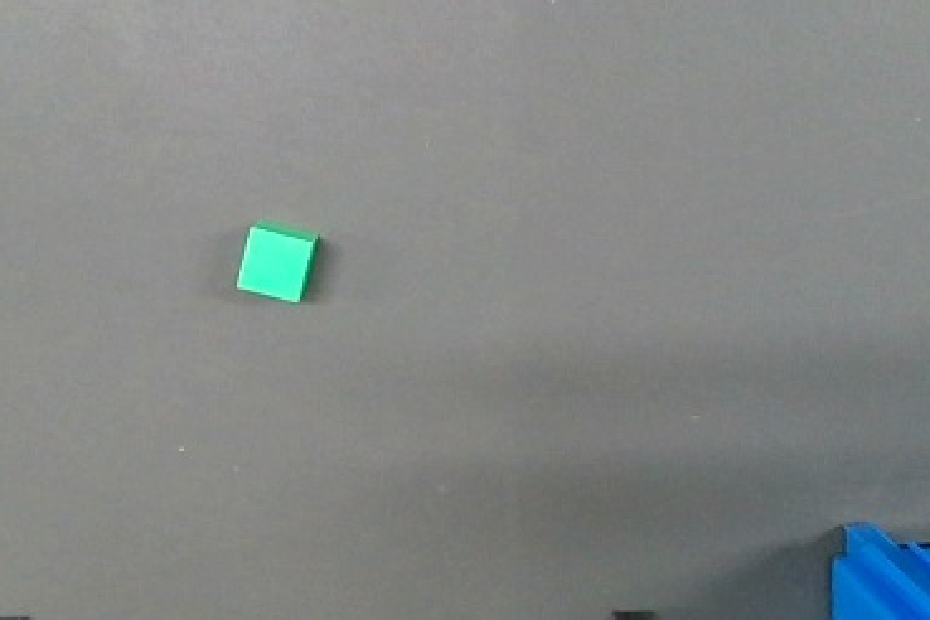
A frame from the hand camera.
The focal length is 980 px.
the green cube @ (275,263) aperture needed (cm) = 3.6
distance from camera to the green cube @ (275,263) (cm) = 53.9
